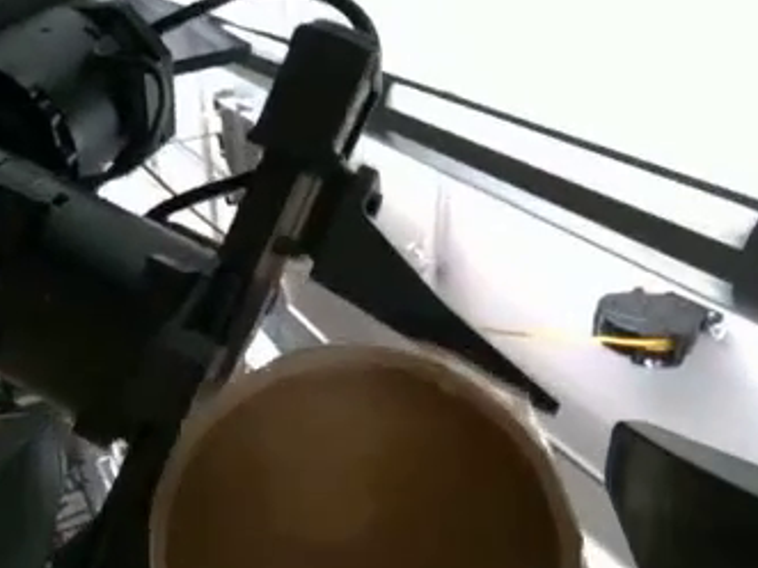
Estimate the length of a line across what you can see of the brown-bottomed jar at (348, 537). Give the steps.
Actual size ~ 5.6 cm
Edges: (152, 537), (580, 537)
Size in pixels = 580 - 152 = 428 px
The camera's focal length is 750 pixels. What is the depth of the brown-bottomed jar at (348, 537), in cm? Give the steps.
Distance from the camera = focal length * actual size / size in pixels = 750 * 5.6 / 428 = 9.8 cm
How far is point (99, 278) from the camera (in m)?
0.18
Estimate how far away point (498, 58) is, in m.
2.59
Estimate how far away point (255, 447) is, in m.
0.10
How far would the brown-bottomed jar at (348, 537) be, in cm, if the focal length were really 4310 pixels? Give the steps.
Distance from the camera = focal length * actual size / size in pixels = 4310 * 5.6 / 428 = 56.4 cm
